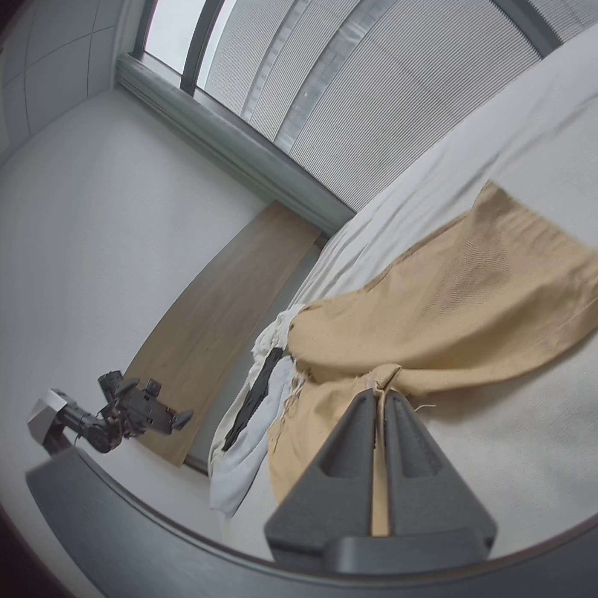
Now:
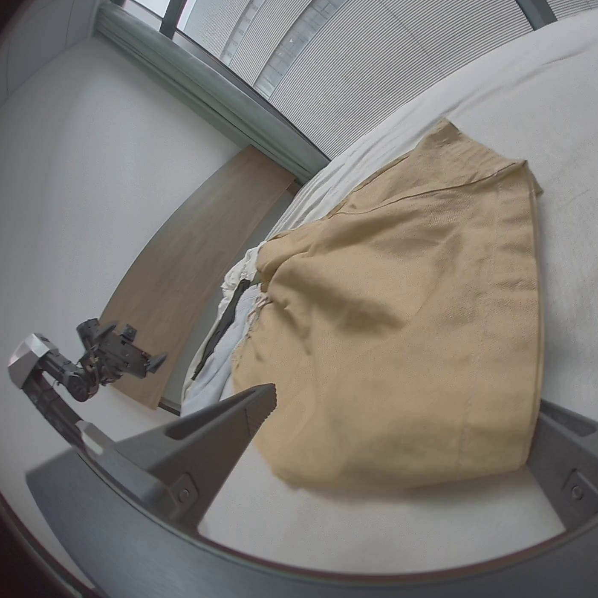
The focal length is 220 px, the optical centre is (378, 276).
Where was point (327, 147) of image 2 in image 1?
[349, 198]
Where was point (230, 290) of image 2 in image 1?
[261, 355]
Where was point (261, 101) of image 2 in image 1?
[283, 157]
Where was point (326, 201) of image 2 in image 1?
[359, 266]
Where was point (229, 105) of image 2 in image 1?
[253, 163]
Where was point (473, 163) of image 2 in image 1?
[541, 246]
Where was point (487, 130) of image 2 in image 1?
[545, 199]
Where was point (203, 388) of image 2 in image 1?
[235, 466]
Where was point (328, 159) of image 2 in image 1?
[352, 211]
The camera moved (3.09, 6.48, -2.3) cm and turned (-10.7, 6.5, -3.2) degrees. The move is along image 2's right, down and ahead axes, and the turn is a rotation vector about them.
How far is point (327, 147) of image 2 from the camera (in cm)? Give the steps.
Same point in image 1: (349, 198)
Lens distortion: too large to triangulate
Depth ≈ 126.3 cm
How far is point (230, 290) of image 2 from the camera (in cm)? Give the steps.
Same point in image 1: (261, 355)
Lens distortion: too large to triangulate
Depth ≈ 64.7 cm
